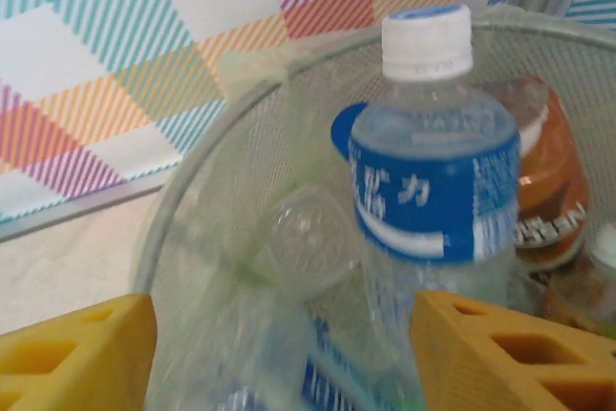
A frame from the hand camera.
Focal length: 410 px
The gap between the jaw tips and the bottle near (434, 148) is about 7.9 cm.
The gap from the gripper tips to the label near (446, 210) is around 7.7 cm.
